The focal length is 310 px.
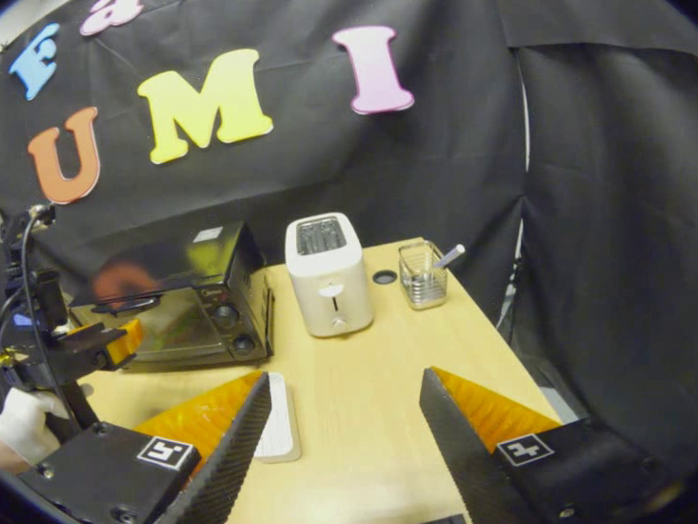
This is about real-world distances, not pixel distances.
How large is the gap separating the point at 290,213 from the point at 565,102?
0.827 metres

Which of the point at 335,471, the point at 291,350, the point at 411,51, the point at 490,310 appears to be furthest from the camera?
the point at 490,310

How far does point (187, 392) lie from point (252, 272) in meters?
0.275

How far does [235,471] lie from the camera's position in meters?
0.077

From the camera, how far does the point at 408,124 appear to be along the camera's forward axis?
28.87 inches

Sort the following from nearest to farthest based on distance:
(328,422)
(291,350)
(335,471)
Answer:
1. (335,471)
2. (328,422)
3. (291,350)

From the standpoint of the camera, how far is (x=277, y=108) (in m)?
0.679

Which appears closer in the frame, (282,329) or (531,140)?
(282,329)

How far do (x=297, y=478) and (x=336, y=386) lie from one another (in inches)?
7.00

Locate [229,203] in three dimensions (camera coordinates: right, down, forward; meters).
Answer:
(-0.325, -0.181, 0.776)

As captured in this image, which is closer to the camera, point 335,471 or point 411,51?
point 335,471

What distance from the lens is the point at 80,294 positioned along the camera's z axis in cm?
40.3

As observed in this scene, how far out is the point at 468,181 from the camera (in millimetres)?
827

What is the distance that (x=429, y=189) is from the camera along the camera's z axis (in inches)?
32.61

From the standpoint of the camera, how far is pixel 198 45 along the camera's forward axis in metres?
0.550

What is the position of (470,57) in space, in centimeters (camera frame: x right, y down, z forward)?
(35.7, -65.4, 63.0)

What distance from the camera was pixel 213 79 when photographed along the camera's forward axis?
614 millimetres

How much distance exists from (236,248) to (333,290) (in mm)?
178

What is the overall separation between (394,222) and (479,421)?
80.3cm

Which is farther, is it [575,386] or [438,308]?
[575,386]

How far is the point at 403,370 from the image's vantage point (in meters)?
0.446

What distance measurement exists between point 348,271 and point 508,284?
0.842 metres

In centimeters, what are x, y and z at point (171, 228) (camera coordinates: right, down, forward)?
(-51.1, -11.0, 77.7)
